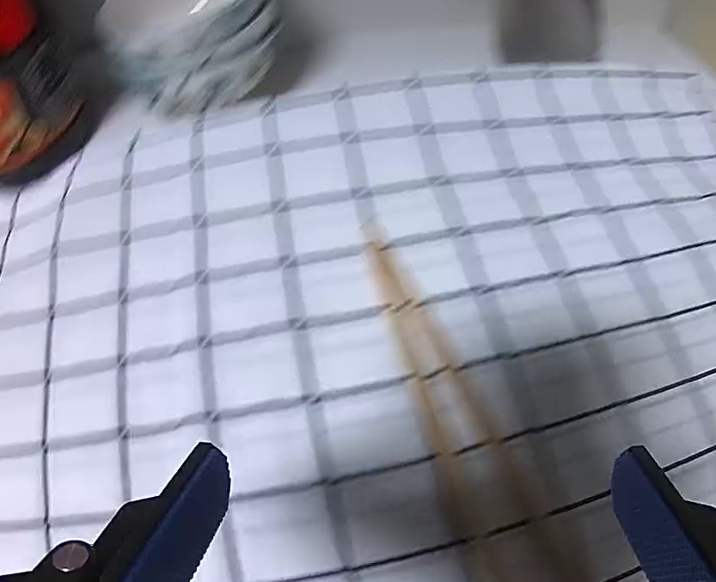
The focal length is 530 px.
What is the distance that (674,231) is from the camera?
0.934 ft

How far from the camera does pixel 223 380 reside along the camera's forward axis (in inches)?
9.53

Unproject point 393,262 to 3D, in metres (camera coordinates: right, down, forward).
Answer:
(0.018, -0.015, 0.277)

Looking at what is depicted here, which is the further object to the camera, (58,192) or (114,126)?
(114,126)

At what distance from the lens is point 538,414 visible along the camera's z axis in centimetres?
22.8

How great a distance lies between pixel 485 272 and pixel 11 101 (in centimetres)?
31.6

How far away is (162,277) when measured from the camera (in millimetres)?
276

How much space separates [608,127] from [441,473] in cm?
26.6

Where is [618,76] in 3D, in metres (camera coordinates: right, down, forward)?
(0.192, -0.165, 0.340)

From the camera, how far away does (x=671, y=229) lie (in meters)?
0.286

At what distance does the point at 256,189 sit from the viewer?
0.303 meters

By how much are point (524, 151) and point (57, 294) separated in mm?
300

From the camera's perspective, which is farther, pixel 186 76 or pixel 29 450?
pixel 186 76

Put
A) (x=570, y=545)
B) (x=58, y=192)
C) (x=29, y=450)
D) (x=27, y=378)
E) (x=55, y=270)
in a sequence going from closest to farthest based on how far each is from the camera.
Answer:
(x=570, y=545), (x=29, y=450), (x=27, y=378), (x=55, y=270), (x=58, y=192)

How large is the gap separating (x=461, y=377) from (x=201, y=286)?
0.464ft

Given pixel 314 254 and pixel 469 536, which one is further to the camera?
pixel 314 254

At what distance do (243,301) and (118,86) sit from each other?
0.257 m

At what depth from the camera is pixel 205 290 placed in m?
0.270

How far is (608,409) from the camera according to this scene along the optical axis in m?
0.227

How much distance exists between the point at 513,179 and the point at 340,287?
0.426 feet

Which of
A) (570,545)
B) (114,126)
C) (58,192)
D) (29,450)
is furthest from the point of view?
(114,126)

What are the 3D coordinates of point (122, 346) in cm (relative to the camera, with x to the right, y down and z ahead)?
(-12.3, 2.8, 25.4)

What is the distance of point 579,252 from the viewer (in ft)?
0.913
